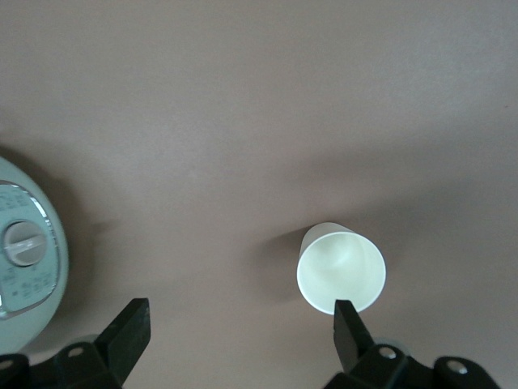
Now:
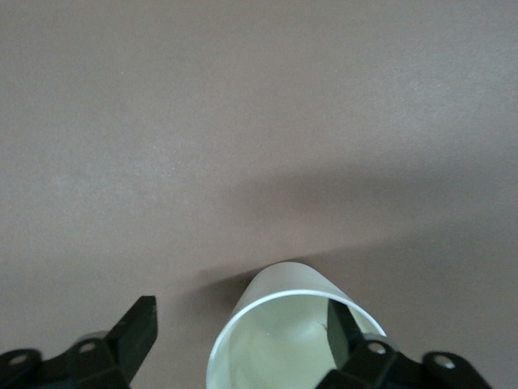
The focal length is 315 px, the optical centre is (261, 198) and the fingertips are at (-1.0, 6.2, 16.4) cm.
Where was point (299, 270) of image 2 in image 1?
[332, 225]
